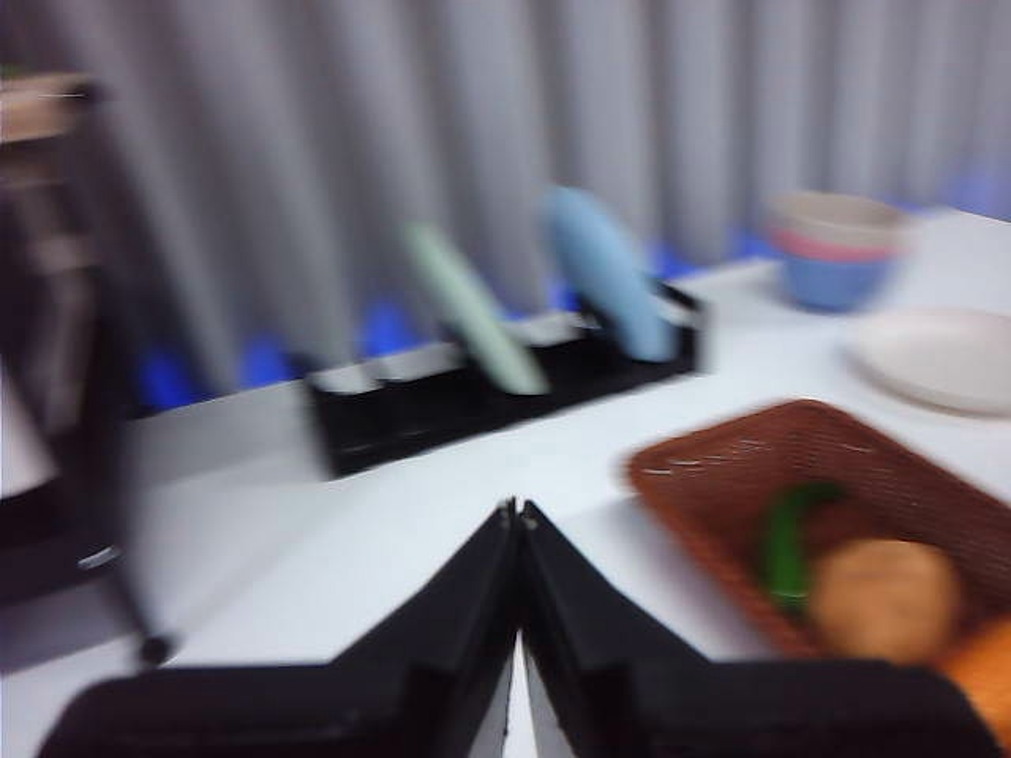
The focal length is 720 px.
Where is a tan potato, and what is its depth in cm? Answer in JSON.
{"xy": [886, 596], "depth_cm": 37.4}
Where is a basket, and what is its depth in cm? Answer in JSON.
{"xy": [711, 482], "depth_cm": 54.7}
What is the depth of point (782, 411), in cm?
55.4
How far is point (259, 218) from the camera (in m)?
0.75
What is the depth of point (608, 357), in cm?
73.8
